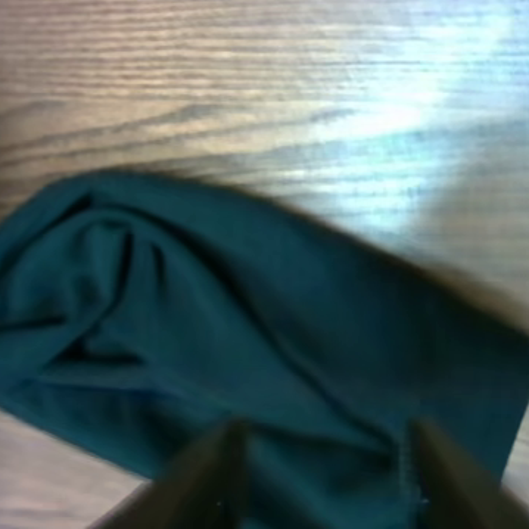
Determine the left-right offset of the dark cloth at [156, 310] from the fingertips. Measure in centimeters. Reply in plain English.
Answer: Centering the tool tip on the dark cloth at [156, 310] calls for a sideways translation of 8.7 centimeters to the left.
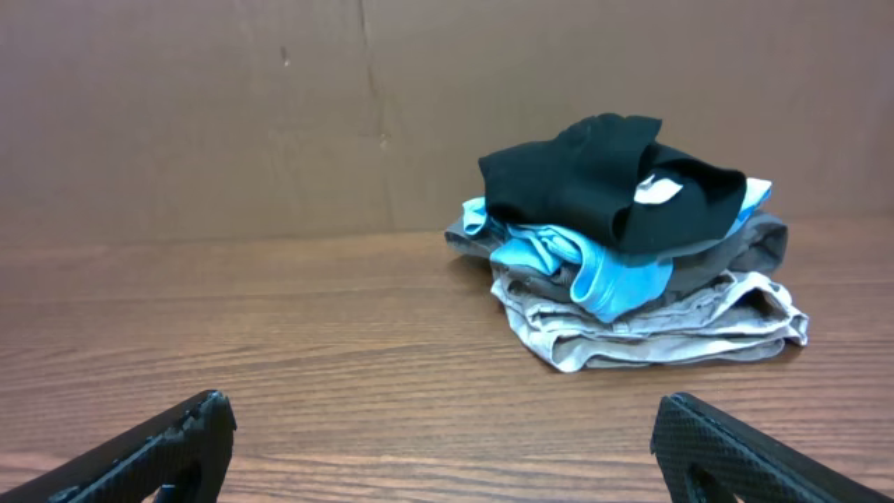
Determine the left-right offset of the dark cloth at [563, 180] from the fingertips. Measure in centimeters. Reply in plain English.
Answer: Centering the tool tip on the dark cloth at [563, 180] calls for a sideways translation of 9.9 centimeters to the right.
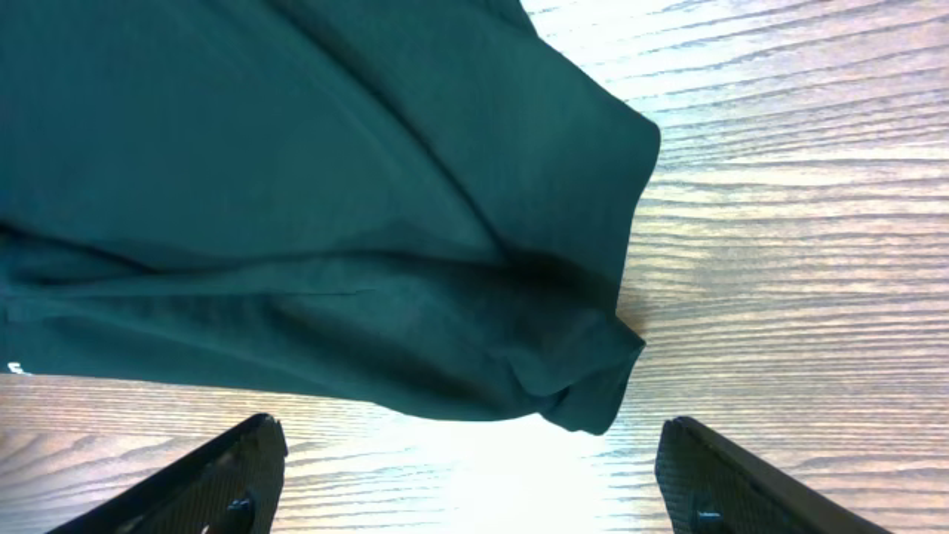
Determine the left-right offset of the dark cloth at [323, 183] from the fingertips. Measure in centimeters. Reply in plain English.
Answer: Centering the tool tip on the dark cloth at [323, 183] calls for a sideways translation of 8.6 centimeters to the left.
